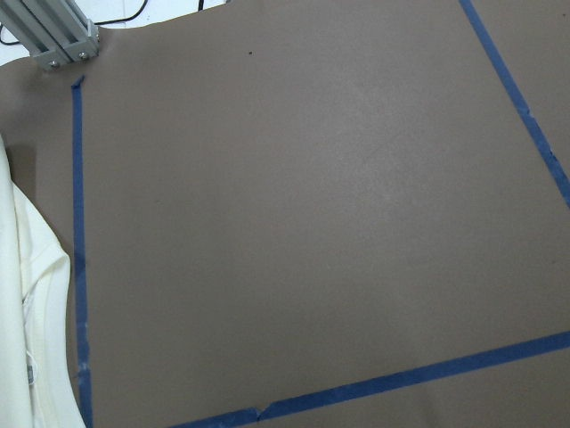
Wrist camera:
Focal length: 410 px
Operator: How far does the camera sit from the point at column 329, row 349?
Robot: 0.297m
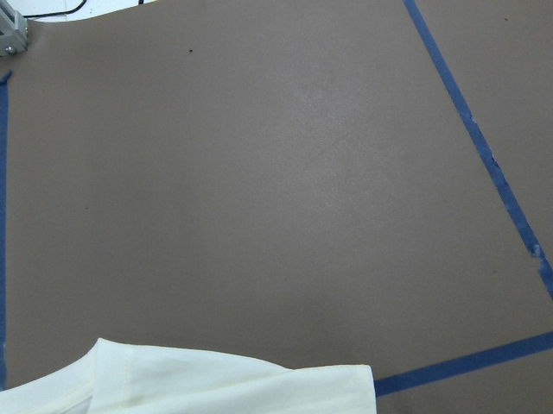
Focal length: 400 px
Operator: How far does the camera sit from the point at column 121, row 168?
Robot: 0.342m
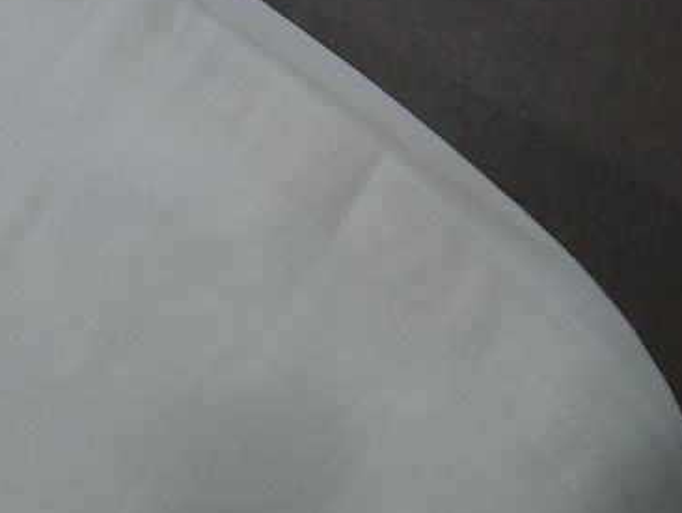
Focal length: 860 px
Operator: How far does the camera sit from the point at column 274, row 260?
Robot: 0.212m
